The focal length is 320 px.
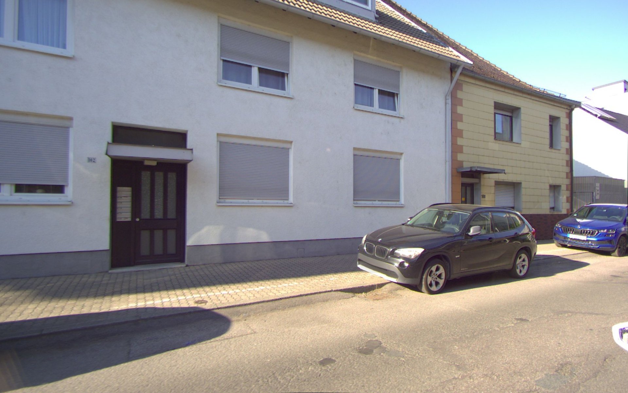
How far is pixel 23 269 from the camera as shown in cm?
590

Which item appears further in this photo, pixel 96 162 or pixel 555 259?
pixel 555 259

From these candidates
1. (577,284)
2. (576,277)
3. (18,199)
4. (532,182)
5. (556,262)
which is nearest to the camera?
(18,199)

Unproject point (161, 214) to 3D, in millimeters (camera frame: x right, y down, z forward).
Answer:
(-3525, 338, 7315)

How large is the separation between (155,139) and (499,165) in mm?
12200

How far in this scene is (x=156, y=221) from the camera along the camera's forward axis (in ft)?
23.7

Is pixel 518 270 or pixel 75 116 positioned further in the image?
pixel 518 270

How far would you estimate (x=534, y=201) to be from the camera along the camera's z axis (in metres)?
14.0

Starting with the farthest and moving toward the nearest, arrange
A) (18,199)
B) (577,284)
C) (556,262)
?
(556,262), (577,284), (18,199)

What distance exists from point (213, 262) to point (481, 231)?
21.3 ft

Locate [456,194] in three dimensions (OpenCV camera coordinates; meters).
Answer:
(5.00, -0.16, 11.50)

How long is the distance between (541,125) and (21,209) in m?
18.0

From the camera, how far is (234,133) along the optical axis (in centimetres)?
776

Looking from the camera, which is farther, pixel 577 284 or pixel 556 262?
pixel 556 262

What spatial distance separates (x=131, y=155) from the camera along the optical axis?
614 cm

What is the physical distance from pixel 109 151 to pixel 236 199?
9.30ft

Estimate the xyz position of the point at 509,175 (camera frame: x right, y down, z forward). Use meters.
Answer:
(7.85, -0.92, 13.06)

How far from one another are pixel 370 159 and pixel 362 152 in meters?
0.39

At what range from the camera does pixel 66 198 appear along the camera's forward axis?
20.6ft

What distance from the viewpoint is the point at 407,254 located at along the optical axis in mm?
5864

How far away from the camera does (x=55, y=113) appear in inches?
242

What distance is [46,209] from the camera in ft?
20.3

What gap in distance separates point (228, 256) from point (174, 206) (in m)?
1.68
